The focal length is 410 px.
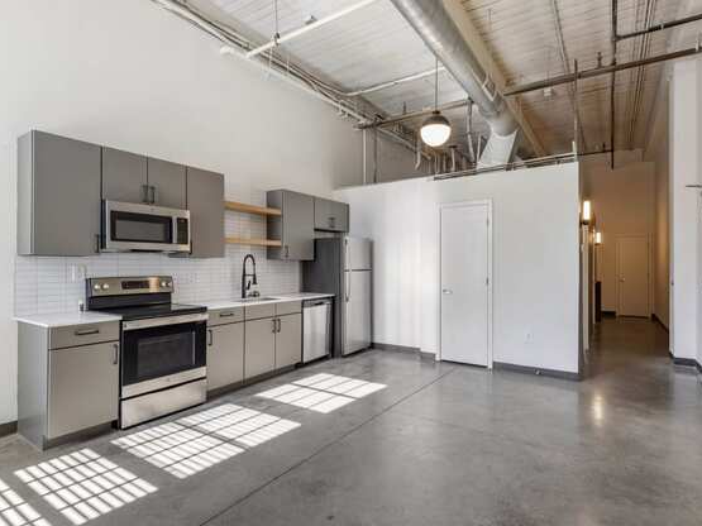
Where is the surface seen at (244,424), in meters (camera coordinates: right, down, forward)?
(-0.89, 1.35, 3.42)

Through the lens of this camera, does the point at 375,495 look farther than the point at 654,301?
No

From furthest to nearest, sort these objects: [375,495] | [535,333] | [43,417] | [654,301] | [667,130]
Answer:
[654,301] → [667,130] → [535,333] → [43,417] → [375,495]

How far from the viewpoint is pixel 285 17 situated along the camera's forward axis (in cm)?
453

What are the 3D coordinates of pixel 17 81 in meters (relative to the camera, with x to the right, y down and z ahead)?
(-2.63, -1.43, 3.21)

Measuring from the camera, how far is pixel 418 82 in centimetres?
621

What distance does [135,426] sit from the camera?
3349 millimetres

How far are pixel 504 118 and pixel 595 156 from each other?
22.8 feet

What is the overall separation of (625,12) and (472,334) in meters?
4.04

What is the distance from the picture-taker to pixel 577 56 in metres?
5.42

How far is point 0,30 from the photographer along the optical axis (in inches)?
123

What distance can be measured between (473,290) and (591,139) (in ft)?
21.2

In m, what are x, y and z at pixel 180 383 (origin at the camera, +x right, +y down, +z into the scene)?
(-1.53, 1.08, 3.66)

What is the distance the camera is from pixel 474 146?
9193 millimetres

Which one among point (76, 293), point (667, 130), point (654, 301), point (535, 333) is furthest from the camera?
point (654, 301)

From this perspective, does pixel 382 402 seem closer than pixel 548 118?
Yes

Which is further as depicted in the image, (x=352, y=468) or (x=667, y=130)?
(x=667, y=130)

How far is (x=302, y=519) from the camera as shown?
216 cm

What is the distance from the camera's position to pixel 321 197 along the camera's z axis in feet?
20.4

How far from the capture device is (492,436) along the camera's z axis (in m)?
3.17

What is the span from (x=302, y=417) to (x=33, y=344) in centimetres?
213

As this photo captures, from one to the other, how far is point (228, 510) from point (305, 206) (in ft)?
13.0

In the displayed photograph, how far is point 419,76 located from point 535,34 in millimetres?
1493
